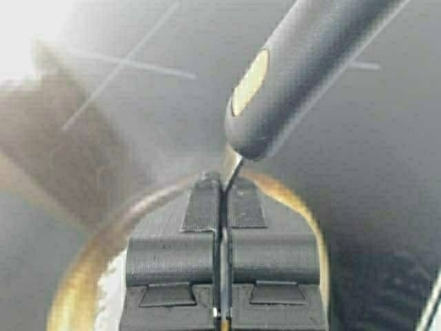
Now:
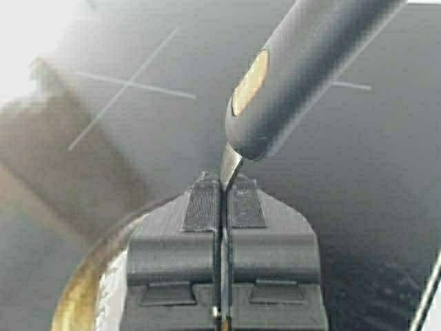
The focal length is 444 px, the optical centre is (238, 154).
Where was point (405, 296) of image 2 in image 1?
[416, 285]
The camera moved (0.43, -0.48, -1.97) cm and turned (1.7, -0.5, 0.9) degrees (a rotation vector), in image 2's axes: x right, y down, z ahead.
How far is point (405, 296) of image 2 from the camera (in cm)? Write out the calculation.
In image 1: (416, 285)
Lens distortion: small
Corrected for the turn = (416, 285) rotated by (-1.7, 0.5, -0.9) degrees = (424, 297)
Shift in x = 424 − 405 = 19 px
Pixels from centre = 424 − 238 = 186 px
Depth = (focal length × move right − pixels from centre × move ahead) / shift = (444 × 0.43 − 186 × (-1.97)) / 19 = (190.92 − (-366.42)) / 19 = 557.34 / 19 = 29.3 cm
